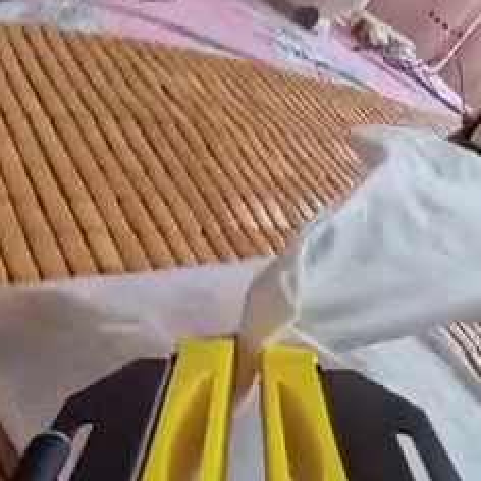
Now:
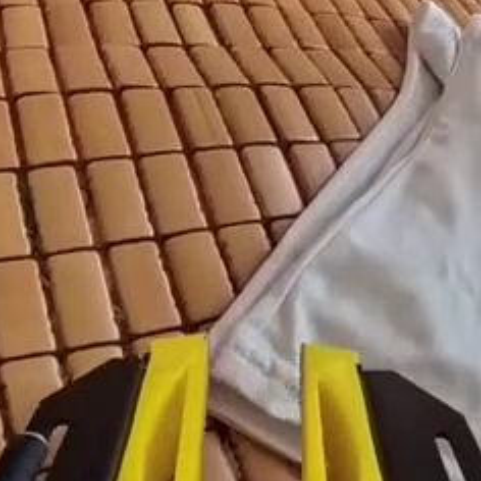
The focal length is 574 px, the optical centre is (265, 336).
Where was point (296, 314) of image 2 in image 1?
out of view
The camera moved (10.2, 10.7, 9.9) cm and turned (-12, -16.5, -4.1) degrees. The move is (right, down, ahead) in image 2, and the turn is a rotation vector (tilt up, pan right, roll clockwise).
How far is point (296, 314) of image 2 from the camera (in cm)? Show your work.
Same point in image 1: out of view, so can't triangulate
Depth ≈ 21.1 cm
